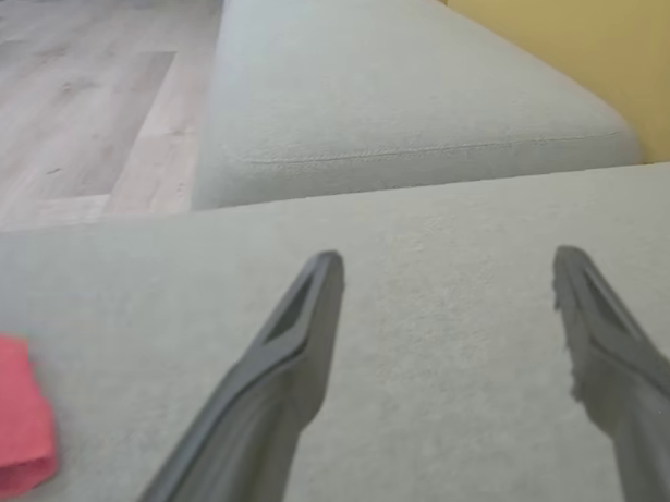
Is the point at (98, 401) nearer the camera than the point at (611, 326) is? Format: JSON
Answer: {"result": false}
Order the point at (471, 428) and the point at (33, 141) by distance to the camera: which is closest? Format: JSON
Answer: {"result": "point at (471, 428)"}
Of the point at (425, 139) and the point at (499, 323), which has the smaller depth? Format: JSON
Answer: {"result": "point at (499, 323)"}
